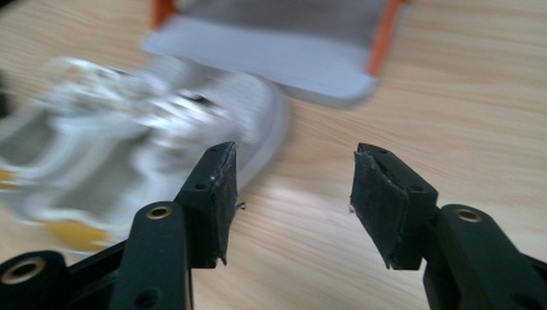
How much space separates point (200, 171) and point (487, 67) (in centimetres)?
24.2

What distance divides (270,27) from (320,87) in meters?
0.101

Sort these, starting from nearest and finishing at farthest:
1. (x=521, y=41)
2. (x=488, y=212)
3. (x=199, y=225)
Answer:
(x=199, y=225)
(x=488, y=212)
(x=521, y=41)

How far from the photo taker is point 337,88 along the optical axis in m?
0.213

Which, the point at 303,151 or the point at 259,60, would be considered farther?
the point at 259,60

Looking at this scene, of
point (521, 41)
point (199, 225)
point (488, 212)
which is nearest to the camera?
point (199, 225)

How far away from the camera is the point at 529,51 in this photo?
0.221 m

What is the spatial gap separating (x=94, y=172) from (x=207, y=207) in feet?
0.444

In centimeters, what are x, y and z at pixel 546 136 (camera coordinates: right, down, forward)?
(17.4, -1.2, 17.7)

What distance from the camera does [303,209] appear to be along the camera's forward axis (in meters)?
0.174

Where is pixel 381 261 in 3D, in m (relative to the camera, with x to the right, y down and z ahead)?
(0.058, 0.058, 0.151)

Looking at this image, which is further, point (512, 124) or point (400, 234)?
point (512, 124)

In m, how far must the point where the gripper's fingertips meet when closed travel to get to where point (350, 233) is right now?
0.072

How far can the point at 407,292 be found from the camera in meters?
0.141

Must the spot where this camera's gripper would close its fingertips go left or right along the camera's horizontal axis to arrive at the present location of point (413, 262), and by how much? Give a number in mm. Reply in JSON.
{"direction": "right", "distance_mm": 31}

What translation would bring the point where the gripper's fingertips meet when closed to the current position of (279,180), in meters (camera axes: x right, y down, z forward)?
(-0.005, 0.010, 0.076)

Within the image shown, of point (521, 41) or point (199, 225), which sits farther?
point (521, 41)

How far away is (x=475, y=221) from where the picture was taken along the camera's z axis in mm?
66

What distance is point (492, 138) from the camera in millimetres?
182

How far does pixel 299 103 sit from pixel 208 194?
0.163 meters

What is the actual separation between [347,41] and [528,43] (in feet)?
0.469

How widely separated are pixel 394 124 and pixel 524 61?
120 millimetres

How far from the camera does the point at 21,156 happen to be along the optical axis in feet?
0.602

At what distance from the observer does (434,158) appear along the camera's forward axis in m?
0.180

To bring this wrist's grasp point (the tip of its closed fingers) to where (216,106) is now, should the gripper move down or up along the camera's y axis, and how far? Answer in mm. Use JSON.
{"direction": "up", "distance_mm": 35}

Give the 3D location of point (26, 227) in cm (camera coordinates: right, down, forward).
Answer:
(-17.4, 5.2, 19.7)

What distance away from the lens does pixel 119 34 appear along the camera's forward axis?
1.079 ft
